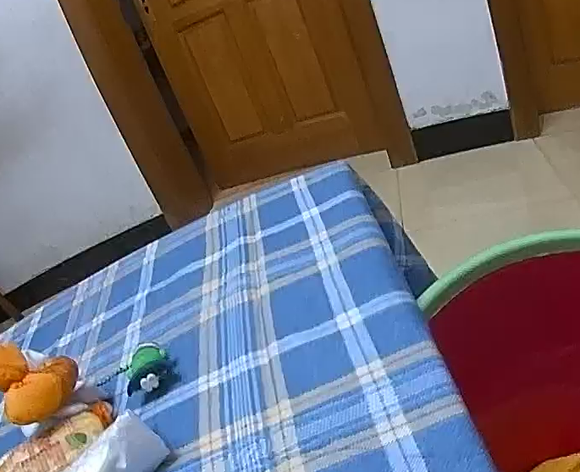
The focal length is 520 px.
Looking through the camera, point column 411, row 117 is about 69.1 inches away.
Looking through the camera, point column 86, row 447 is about 9.8 inches away.
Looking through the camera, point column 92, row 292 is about 19.1 inches away.
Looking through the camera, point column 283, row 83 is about 79.2 inches away.
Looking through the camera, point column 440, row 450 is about 7.0 inches away.
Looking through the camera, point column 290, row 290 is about 12.8 inches away.
